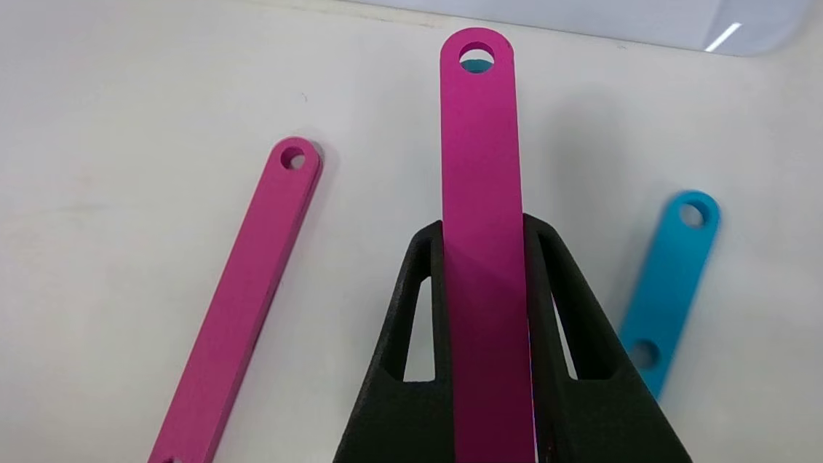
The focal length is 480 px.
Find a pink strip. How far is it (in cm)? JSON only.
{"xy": [482, 206], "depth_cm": 12.0}
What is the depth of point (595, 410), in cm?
7.8
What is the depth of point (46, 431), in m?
0.16
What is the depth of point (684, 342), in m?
0.16
